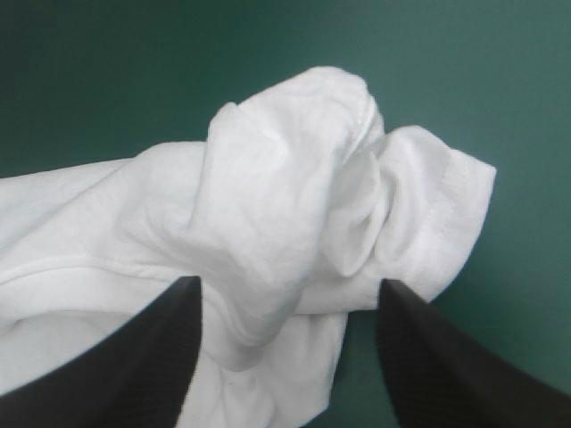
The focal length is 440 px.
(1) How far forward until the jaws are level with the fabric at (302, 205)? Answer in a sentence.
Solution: The axial distance from the jaws to the fabric at (302, 205) is 2.0 cm.
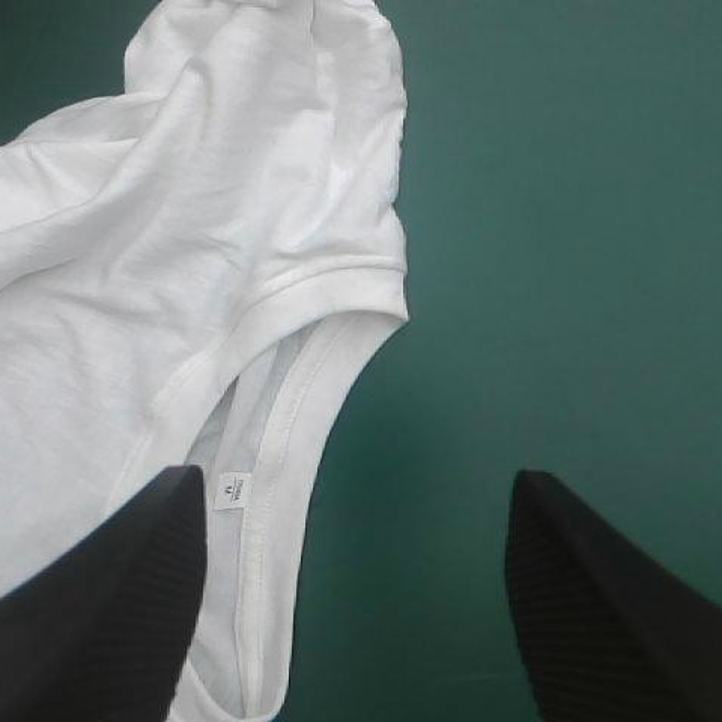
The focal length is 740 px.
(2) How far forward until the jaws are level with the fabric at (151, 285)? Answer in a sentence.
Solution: The axial distance from the jaws to the fabric at (151, 285) is 20.7 cm.
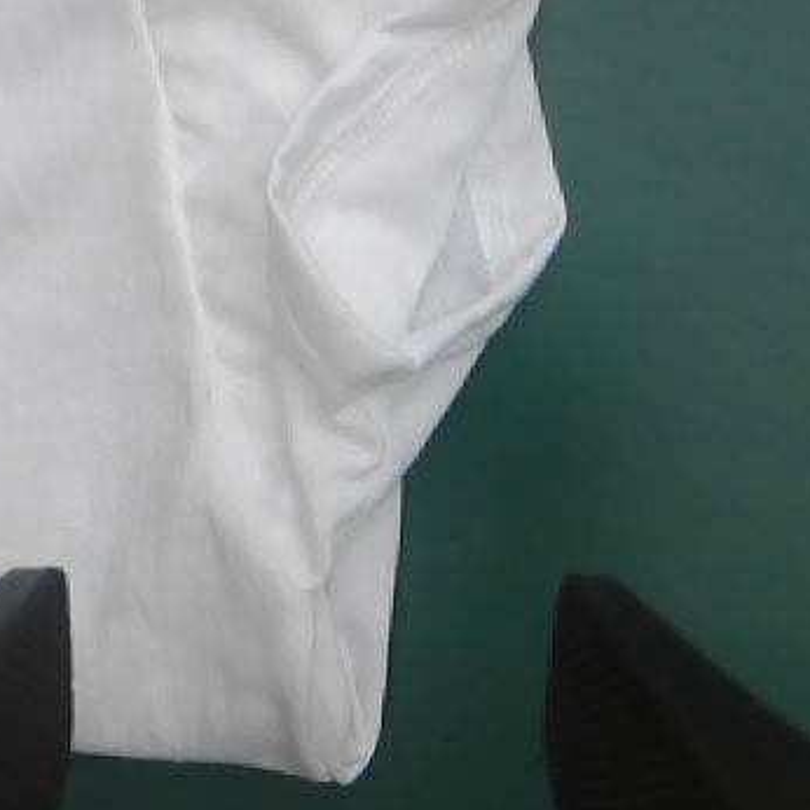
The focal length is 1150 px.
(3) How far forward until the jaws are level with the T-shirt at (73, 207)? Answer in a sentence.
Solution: The axial distance from the jaws to the T-shirt at (73, 207) is 15.6 cm.
